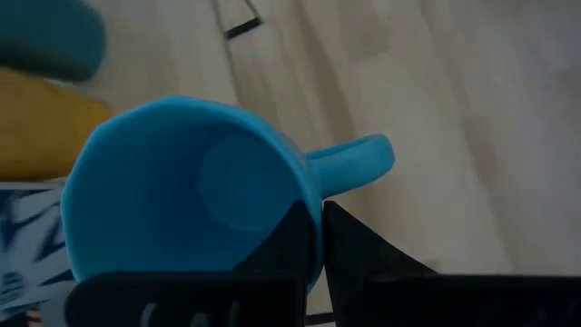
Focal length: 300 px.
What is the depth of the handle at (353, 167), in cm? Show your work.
Physical span ≈ 1.9 cm
Edges: (346, 142), (359, 187)
Apparent span = √((359 - 346)² + (187 - 142)²) = 47 px
Distance = focal length · physical span / apparent span = 300 · 1.9 / 47 = 12.1 cm
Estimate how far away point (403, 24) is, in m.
0.337
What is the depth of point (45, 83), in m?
0.217
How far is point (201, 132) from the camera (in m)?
0.137
